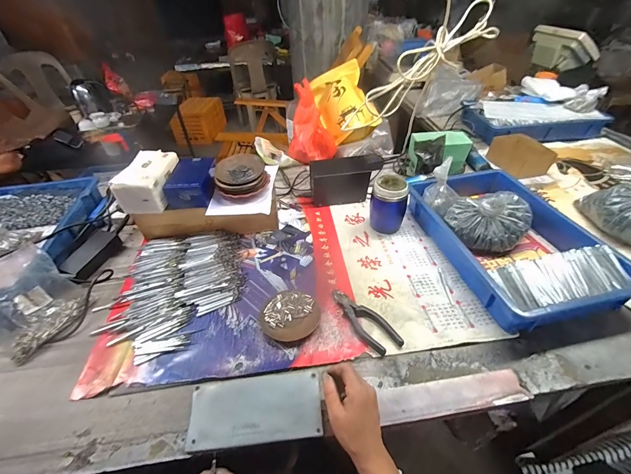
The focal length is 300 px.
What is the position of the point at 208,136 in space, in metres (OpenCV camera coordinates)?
(-0.909, -0.855, 2.524)

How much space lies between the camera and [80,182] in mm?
842

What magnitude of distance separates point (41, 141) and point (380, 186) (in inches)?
59.59

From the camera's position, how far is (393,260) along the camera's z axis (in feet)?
2.248

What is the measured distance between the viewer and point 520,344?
522 mm

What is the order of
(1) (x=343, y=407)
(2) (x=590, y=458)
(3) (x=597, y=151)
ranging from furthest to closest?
(3) (x=597, y=151)
(2) (x=590, y=458)
(1) (x=343, y=407)

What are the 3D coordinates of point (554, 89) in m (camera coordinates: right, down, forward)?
(0.838, -0.516, 1.040)

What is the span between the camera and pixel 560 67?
1.225m

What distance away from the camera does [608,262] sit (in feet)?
1.823

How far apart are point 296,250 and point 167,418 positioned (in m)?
0.410

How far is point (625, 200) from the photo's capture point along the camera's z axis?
65.9 cm

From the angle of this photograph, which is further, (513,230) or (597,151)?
(597,151)

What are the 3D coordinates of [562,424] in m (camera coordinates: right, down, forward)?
(0.615, 0.466, 0.740)

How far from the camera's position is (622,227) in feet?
2.158

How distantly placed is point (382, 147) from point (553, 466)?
1.065m

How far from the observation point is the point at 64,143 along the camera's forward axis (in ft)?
4.493

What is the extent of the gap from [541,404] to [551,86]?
105.1 cm

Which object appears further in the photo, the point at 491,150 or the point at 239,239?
the point at 491,150

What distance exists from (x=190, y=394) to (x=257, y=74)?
227.8 centimetres

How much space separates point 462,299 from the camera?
0.598 meters

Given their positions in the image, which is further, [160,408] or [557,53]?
[557,53]

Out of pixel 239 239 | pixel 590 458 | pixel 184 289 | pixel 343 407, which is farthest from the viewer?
pixel 590 458

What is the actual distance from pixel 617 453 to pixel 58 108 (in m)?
3.137
